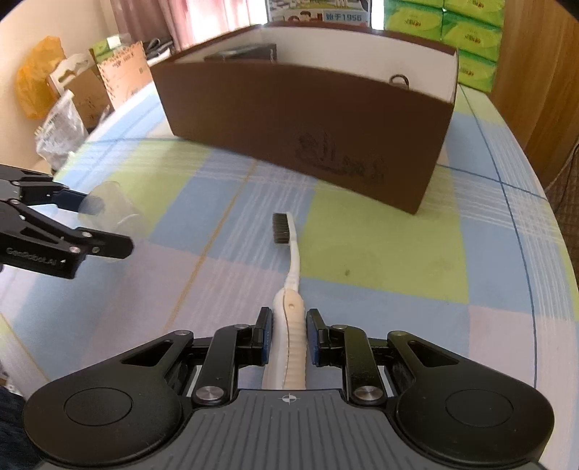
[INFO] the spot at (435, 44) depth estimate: 0.245m
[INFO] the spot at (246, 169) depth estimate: 0.281m
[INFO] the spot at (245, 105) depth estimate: 0.231m
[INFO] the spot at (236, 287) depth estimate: 0.200m
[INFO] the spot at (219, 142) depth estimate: 0.298m
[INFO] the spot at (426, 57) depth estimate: 0.269m
